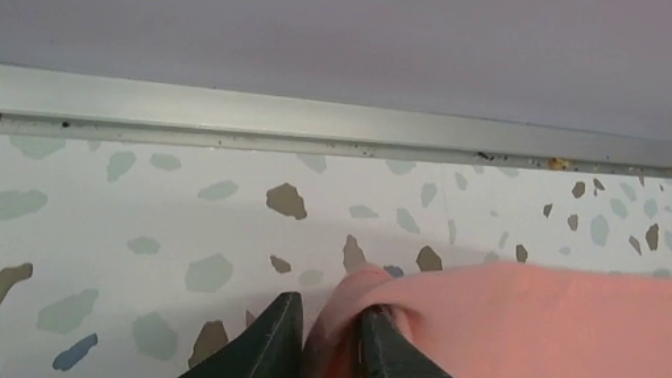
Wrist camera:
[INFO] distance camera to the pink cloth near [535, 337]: 28 centimeters
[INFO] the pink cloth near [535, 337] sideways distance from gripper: 11 centimeters to the right
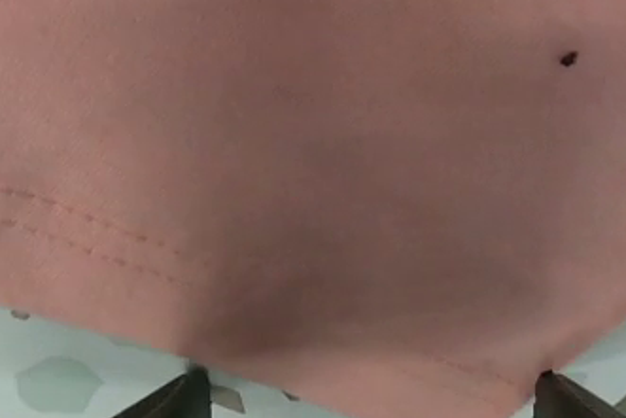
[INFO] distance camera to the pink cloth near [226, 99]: 10 centimeters
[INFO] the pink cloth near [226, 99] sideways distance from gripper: 2 centimeters to the left
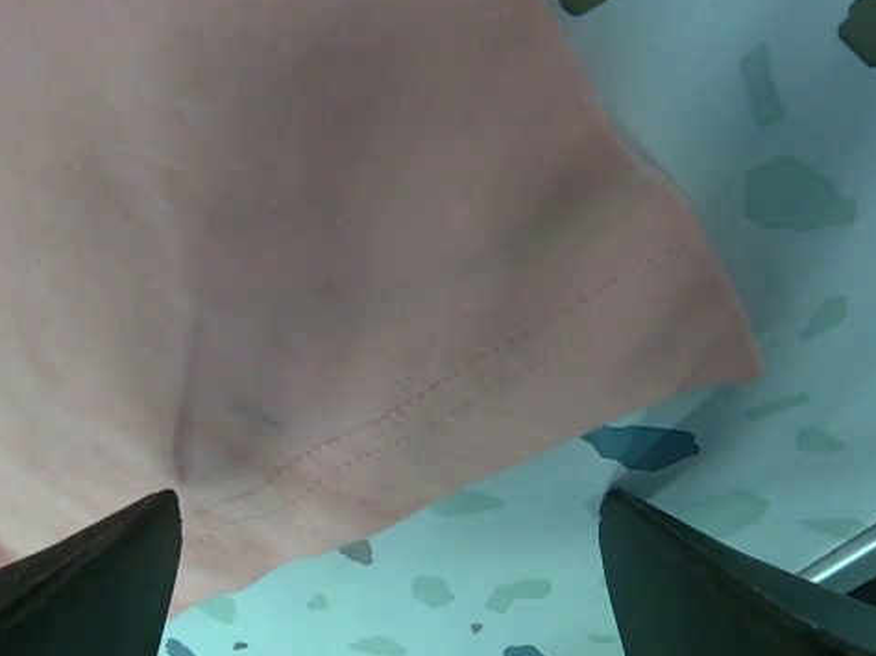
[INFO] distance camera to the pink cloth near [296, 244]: 11 centimeters
